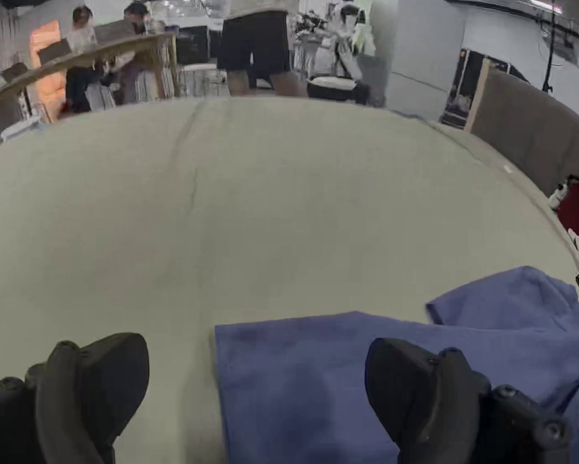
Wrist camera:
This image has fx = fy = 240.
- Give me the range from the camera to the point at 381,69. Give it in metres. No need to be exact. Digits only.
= 2.39
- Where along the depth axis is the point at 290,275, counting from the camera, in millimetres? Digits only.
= 170
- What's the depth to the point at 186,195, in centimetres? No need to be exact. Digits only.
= 22
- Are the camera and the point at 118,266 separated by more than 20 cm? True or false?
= False
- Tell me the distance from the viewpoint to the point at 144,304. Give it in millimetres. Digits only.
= 132
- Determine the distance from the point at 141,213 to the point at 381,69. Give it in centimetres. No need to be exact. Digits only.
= 326
